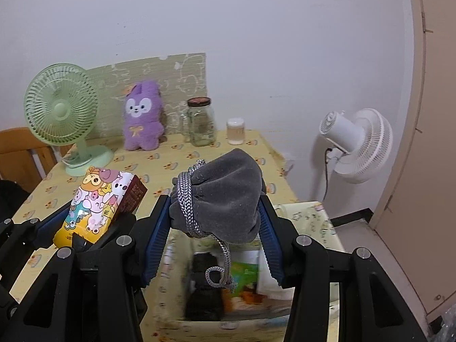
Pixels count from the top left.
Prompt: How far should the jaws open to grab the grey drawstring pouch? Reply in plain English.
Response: About 3.6 centimeters across.

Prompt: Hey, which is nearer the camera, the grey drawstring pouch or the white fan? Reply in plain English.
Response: The grey drawstring pouch is closer to the camera.

